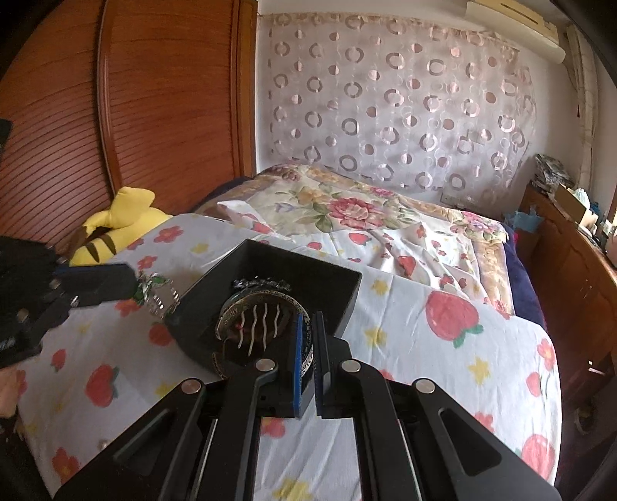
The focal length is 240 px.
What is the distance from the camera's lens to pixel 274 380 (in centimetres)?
7.5

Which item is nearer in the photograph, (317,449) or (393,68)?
(317,449)

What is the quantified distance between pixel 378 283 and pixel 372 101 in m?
1.797

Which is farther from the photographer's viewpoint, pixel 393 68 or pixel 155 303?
pixel 393 68

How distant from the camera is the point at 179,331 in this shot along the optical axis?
16.0 centimetres

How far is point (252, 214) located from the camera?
0.876 metres

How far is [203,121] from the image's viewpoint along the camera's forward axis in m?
0.874

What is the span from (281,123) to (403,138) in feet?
3.528

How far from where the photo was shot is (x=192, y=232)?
361mm

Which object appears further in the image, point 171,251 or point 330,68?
point 330,68

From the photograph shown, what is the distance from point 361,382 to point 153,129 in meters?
0.994

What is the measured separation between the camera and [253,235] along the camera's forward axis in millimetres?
352

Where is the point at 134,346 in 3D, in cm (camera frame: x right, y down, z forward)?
(-18.4, 9.2, 19.1)

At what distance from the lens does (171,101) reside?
66.7 cm

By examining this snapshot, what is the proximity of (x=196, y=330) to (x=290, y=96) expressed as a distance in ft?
6.906

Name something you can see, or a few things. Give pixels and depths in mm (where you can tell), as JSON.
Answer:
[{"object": "yellow plush toy", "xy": [115, 223], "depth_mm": 496}, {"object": "open black box", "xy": [339, 281], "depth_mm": 216}, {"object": "wooden headboard", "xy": [135, 96], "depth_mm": 509}, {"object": "silver cuff bracelet", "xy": [258, 298]}]

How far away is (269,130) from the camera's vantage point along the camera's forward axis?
1.960 metres

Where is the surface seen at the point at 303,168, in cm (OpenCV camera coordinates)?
(-2.4, -51.2, 127.3)
